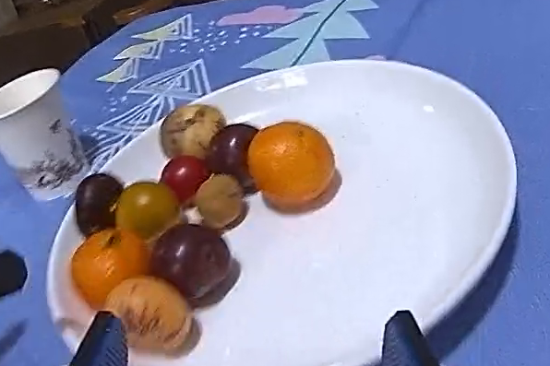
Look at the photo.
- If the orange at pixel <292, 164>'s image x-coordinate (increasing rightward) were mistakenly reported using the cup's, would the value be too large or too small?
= too small
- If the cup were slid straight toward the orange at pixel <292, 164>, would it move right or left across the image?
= right
